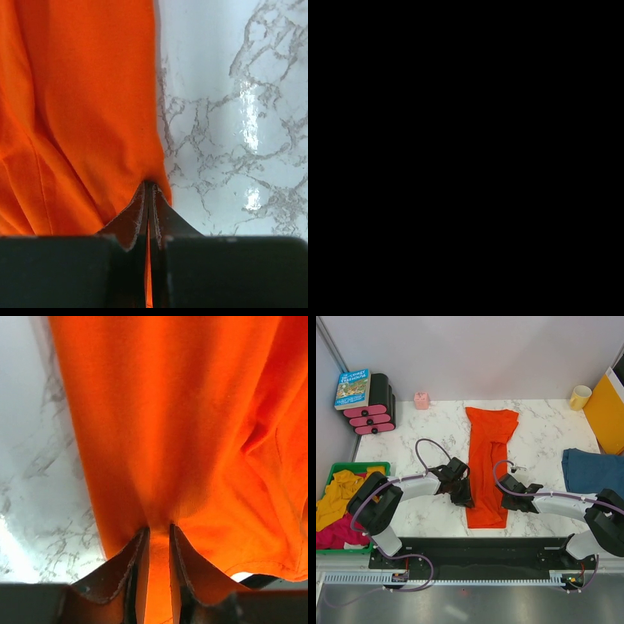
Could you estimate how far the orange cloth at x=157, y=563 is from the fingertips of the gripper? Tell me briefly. Estimated at 1.8 centimeters.
